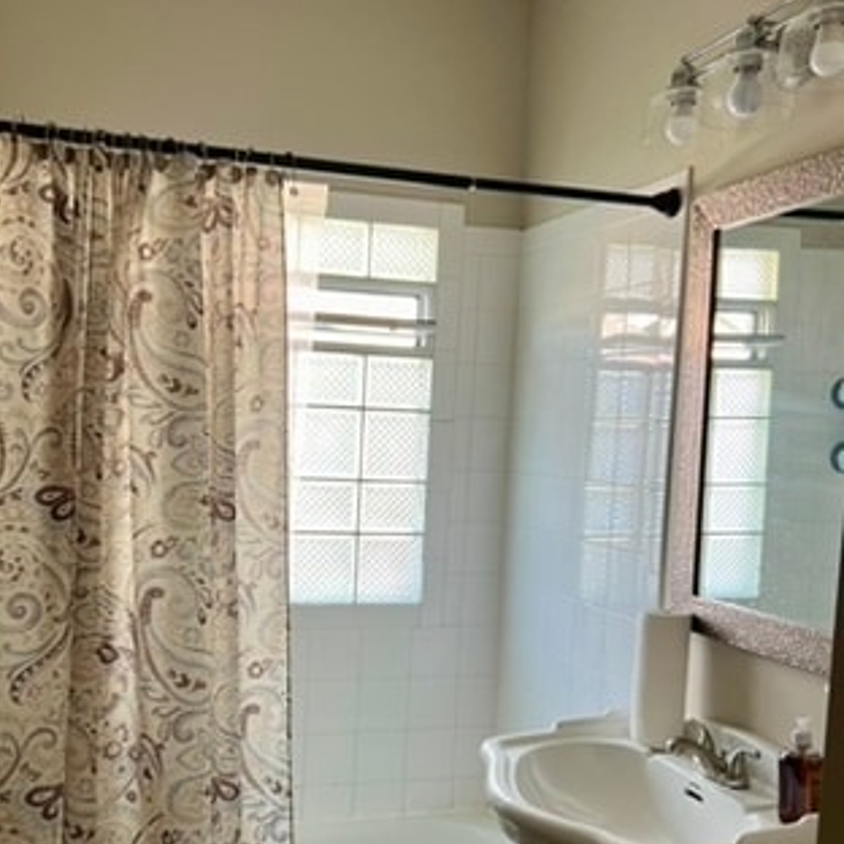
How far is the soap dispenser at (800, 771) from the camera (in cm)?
183.9
